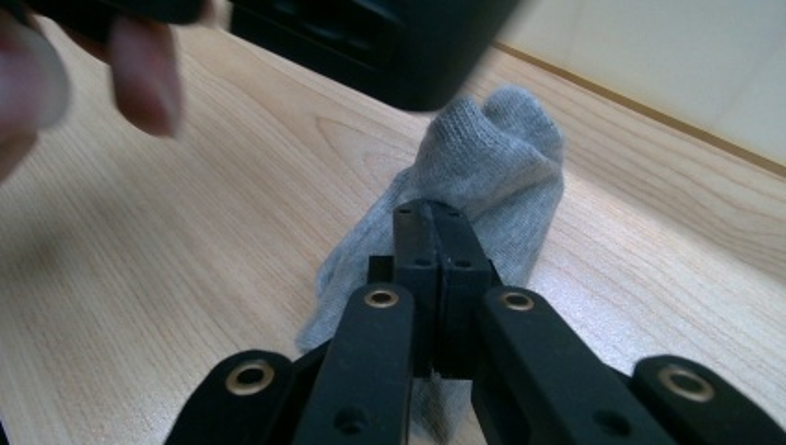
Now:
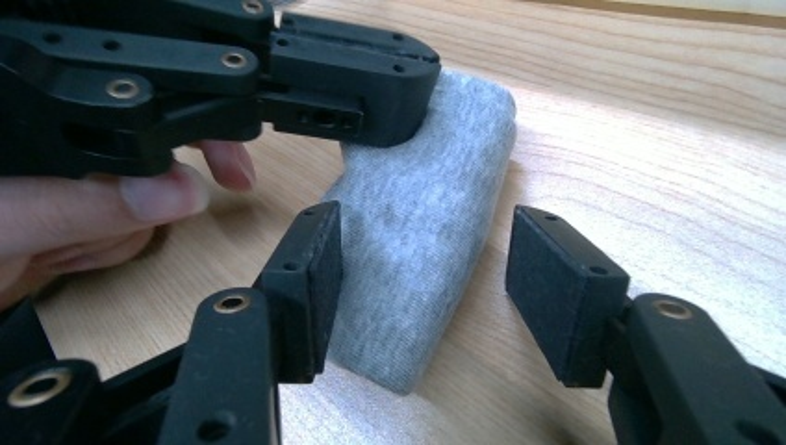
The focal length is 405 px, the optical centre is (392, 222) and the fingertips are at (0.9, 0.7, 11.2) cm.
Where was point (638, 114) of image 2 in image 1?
[612, 196]
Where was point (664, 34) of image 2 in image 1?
[642, 130]
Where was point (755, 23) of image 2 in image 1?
[712, 142]
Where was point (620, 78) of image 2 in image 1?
[601, 160]
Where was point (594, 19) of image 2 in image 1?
[586, 99]
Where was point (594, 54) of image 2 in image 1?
[583, 131]
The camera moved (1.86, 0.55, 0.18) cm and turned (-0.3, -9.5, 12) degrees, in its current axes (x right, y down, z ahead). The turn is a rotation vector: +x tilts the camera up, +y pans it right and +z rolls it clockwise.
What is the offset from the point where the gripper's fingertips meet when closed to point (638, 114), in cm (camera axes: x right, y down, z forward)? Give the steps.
In image 1: (612, 196)
Lens distortion: small
Without the rotation = (612, 196) rotated by (0.3, 9.5, -12) degrees = (696, 133)
Parallax in x = 696 - 638 = 58 px
Pixels from centre = 696 - 392 = 304 px
Depth = (focal length × move right - pixels from centre × move ahead) / parallax = (405 × 1.86 - 304 × 0.18) / 58 = (753.3 - 54.72) / 58 = 698.58 / 58 = 12.0 cm
Right of the camera = (x - centre x) × depth / focal length = (638 - 392) × 12.0 / 405 = 7.3 cm
Down from the camera = (y - centre y) × depth / focal length = (114 - 222) × 12.0 / 405 = -3.2 cm
From the fingertips = (right, down, depth) - fingertips = (7.3, -3.2, 12.0) - (0.9, 0.7, 11.2) = (6.4, -3.9, 0.8) cm
Between the fingers? no
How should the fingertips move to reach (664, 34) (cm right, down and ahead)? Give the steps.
In image 1: (642, 130)
Lens distortion: small
Without the rotation = (642, 130) rotated by (0.3, 9.5, -12) degrees = (717, 52)
Parallax in x = 717 - 664 = 53 px
Pixels from centre = 717 - 392 = 325 px
Depth = (focal length × move right - pixels from centre × move ahead) / parallax = (405 × 1.86 - 325 × 0.18) / 53 = (753.3 - 58.5) / 53 = 694.8 / 53 = 13.1 cm
Right of the camera ≈ 8.9 cm
Down from the camera ≈ -6.2 cm
From the fingertips = (right, down, depth) - fingertips = (8.9, -6.2, 13.1) - (0.9, 0.7, 11.2) = (8.0, -6.9, 1.9) cm
Between the fingers? no
